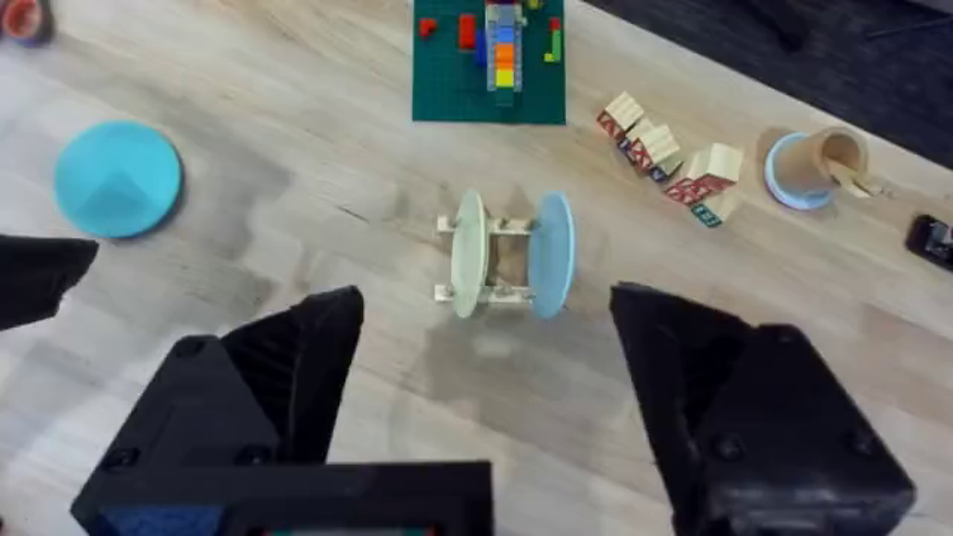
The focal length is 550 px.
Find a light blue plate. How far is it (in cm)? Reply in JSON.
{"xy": [116, 186], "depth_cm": 52.3}
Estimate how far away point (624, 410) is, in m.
0.54
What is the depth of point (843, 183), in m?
0.49
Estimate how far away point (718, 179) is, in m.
0.49
